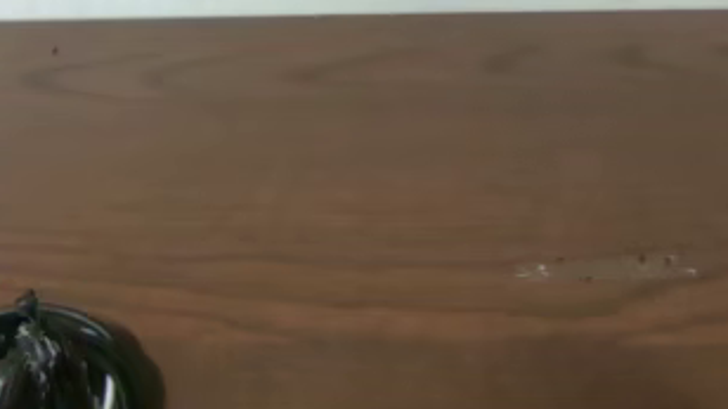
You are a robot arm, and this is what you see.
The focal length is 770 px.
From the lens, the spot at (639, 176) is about 40.1 cm away.
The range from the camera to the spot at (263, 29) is 60.6 cm.
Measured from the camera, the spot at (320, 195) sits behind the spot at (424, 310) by 7.9 cm.
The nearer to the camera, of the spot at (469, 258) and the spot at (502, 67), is the spot at (469, 258).
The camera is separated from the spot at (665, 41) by 52.1 cm.
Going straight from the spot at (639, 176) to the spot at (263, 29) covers 32.9 cm.
